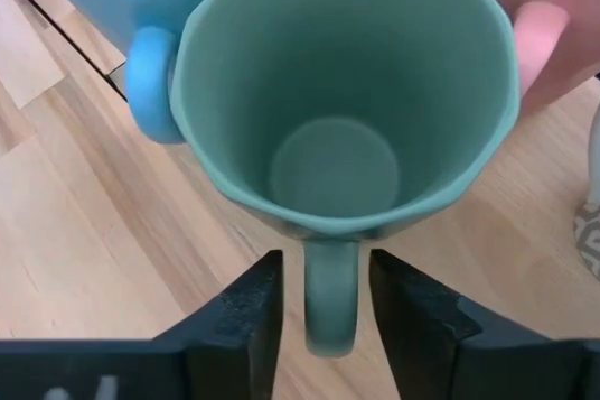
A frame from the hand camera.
Does `assert z(the handle at pixel column 329, row 254) >= z(the teal mug at pixel column 341, row 95)` pass, with z the distance along the camera's optical axis?
[A] yes
[B] no
[B]
Moving at the same steady speed straight from the camera, which could the gripper reach first, the teal mug at pixel column 341, row 95 or the handle at pixel column 329, row 254?
[A] the teal mug
[B] the handle
[B]
